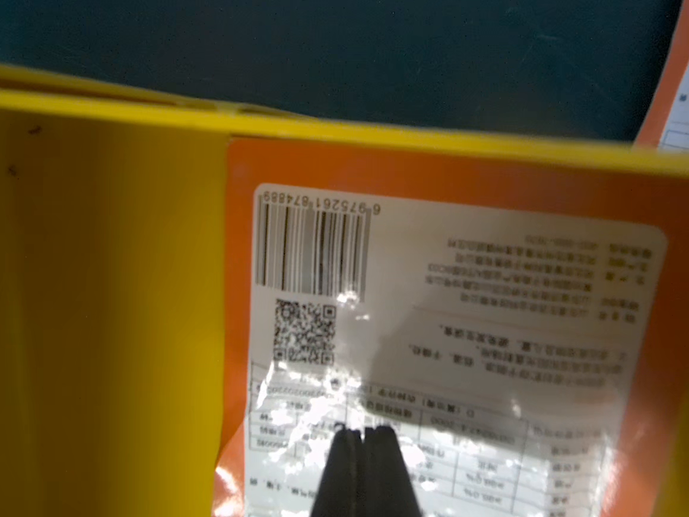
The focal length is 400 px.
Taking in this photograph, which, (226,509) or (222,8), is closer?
(226,509)

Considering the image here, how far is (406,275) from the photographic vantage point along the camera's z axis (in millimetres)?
98

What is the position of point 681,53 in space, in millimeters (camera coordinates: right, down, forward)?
(115, -65, 131)

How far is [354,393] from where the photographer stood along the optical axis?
4.19 inches

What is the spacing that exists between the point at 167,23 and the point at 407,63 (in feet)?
0.400

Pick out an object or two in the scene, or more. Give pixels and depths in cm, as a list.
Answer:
- glossy orange-edged seed packet (485, 311): 9.7 cm

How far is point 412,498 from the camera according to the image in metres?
0.074

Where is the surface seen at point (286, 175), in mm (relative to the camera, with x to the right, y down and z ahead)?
(-14, -20, 99)

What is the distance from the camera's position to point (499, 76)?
0.151 metres

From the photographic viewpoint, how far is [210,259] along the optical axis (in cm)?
11.7

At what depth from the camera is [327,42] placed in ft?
0.553

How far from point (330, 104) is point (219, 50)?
0.200ft

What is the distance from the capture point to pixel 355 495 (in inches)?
2.96

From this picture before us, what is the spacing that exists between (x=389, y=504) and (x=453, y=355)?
0.039 meters

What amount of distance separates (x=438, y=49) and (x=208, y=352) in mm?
135

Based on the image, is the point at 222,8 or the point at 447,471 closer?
the point at 447,471

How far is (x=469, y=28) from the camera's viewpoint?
151 mm

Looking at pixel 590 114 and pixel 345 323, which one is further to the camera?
pixel 590 114
